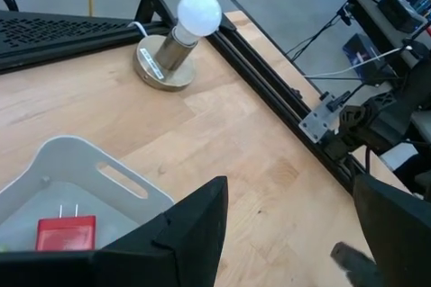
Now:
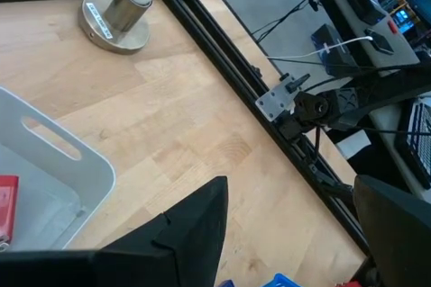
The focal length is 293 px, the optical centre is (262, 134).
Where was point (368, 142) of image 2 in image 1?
[417, 155]
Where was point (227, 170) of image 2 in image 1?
[277, 196]
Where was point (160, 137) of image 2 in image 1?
[211, 167]
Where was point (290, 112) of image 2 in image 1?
[334, 131]
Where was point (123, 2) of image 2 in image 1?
[171, 44]
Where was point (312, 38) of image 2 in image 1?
[344, 49]
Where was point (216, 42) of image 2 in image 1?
[256, 69]
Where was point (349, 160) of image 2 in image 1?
[395, 172]
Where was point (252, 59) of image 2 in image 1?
[291, 82]
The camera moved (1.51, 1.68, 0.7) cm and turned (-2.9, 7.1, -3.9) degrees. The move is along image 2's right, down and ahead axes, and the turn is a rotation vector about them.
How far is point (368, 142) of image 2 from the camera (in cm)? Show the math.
Same point in image 1: (417, 155)
Lens distortion: small
Without the rotation = (417, 155) rotated by (2.9, -7.1, 3.9) degrees = (372, 148)
Disparity in y = 148 - 142 = 6 px, too small to triangulate
Depth ≈ 84.5 cm
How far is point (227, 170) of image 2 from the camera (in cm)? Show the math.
Same point in image 1: (277, 196)
Lens distortion: small
Without the rotation = (277, 196) rotated by (2.9, -7.1, 3.9) degrees = (237, 180)
Disparity in x = 237 - 227 = 10 px
Pixels from centre = 237 - 262 = -25 px
Depth = (focal length × move right - pixels from centre × move ahead) / disparity = (293 × 1.51 - (-25) × 0.7) / 10 = (442.43 - (-17.5)) / 10 = 459.93 / 10 = 46.0 cm
